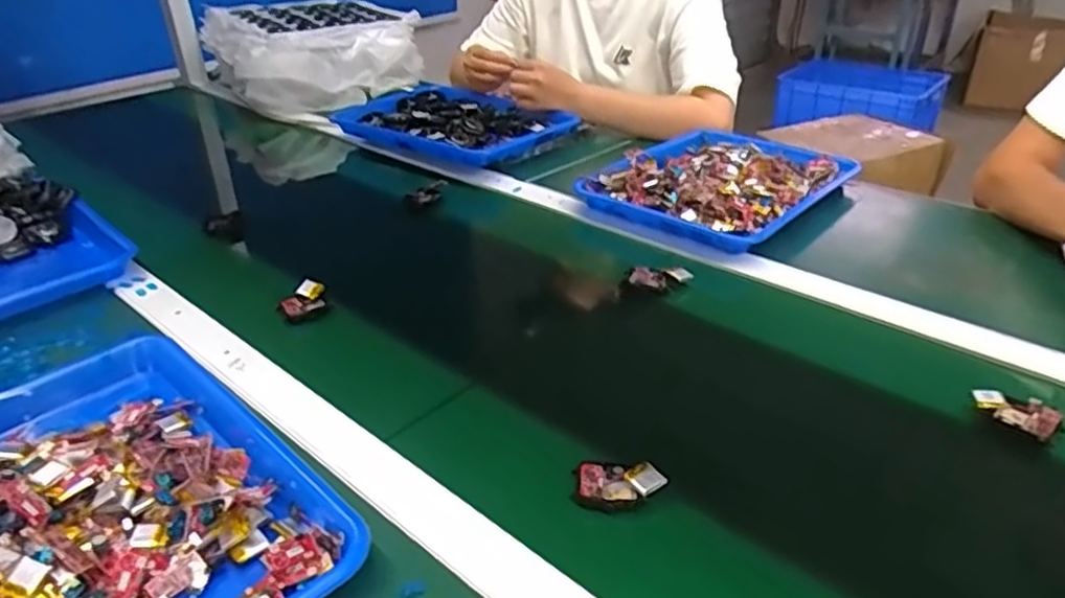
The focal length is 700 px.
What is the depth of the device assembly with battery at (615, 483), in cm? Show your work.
Endpoints: (576, 482), (668, 483)
Physical size: about 6.2 cm
Size in the image = sqrt((668 - 576)^2 + (483 - 482)^2) = 92 px
Distance from the camera = focal length * physical size / size in the image = 700 * 6.2 / 92 = 47.2 cm
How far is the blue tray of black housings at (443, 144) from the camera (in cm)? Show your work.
Endpoints: (330, 114), (581, 124)
Physical size: about 40.1 cm
Size in the image = sqrt((581 - 330)^2 + (124 - 114)^2) = 251 px
Distance from the camera = focal length * physical size / size in the image = 700 * 40.1 / 251 = 111.8 cm
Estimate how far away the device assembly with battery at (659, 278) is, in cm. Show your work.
Endpoints: (626, 277), (693, 279)
Physical size: about 6.7 cm
Size in the image = sqrt((693 - 626)^2 + (279 - 277)^2) = 67 px
Distance from the camera = focal length * physical size / size in the image = 700 * 6.7 / 67 = 70.0 cm
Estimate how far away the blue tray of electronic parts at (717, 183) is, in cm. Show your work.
Endpoints: (574, 189), (860, 169)
Physical size: about 36.9 cm
Size in the image = sqrt((860 - 574)^2 + (189 - 169)^2) = 287 px
Distance from the camera = focal length * physical size / size in the image = 700 * 36.9 / 287 = 90.0 cm
